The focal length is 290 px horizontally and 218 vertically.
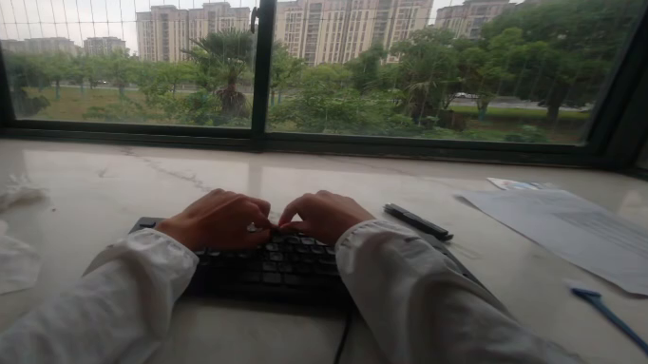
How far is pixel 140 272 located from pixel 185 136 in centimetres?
68.5

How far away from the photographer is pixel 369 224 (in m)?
0.354

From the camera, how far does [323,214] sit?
37.4 centimetres

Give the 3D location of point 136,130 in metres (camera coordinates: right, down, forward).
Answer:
(-0.562, -0.196, 0.775)

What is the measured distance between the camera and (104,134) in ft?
2.512

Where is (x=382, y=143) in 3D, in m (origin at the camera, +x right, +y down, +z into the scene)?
(0.166, -0.156, 0.963)

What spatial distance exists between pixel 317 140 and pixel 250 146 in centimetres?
20.4

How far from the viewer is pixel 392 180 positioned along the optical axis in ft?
2.539

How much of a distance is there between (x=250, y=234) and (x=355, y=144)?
2.119ft

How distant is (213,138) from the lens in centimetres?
85.8

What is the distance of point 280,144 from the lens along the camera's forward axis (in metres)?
0.911

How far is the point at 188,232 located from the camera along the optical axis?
1.051 ft

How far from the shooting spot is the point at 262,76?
0.748 meters

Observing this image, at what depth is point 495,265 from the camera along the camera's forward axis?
1.650ft

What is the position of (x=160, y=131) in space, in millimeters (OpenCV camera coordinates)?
(-490, -192, 798)
